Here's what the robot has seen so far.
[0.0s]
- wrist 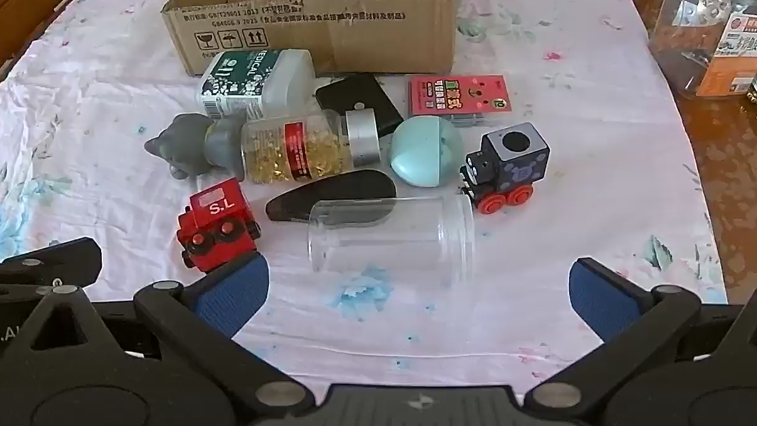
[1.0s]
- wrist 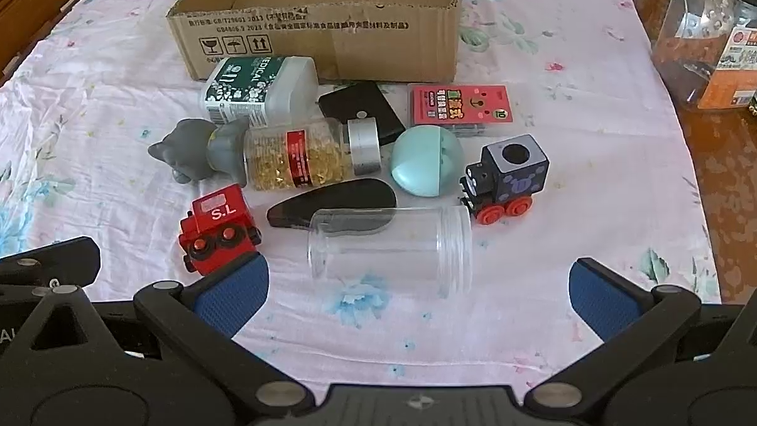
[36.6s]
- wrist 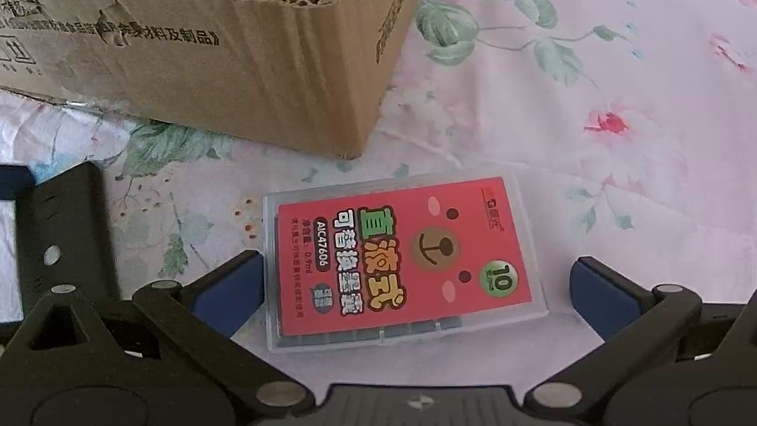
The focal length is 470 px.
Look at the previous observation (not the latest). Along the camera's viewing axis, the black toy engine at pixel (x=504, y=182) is 27.8 cm out.
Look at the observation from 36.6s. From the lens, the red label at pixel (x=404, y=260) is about 14.2 cm away.
